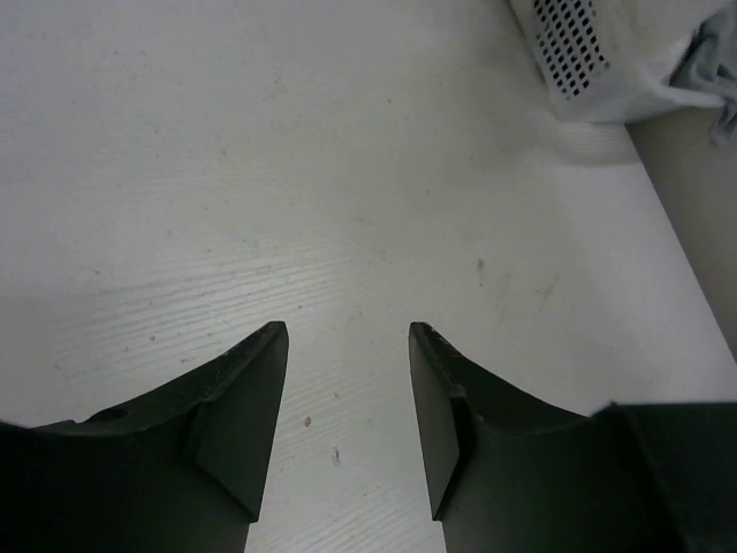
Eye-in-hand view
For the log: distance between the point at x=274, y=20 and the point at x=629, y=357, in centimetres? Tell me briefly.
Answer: The point at x=629, y=357 lies at a distance from the point at x=274, y=20 of about 44.9 centimetres.
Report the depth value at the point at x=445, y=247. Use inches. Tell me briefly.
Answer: The camera sees the point at x=445, y=247 at a depth of 14.3 inches.
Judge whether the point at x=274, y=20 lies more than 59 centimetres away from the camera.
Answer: no
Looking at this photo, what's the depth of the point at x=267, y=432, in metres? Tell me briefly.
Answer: Looking through the camera, the point at x=267, y=432 is about 0.121 metres away.
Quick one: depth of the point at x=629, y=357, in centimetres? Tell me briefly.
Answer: From the lens, the point at x=629, y=357 is about 44.8 centimetres away.
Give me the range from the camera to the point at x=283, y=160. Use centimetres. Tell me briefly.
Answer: The camera is separated from the point at x=283, y=160 by 31.0 centimetres.
